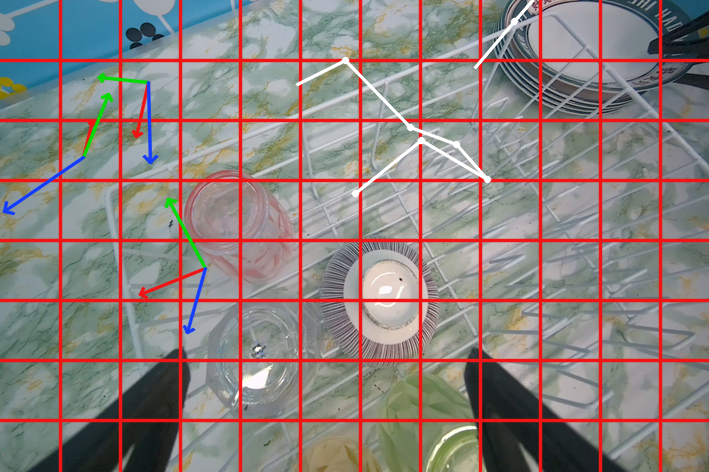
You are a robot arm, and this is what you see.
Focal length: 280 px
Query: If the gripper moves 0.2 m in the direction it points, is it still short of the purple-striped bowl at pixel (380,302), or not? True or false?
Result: false
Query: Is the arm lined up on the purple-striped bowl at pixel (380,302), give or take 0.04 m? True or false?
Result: false
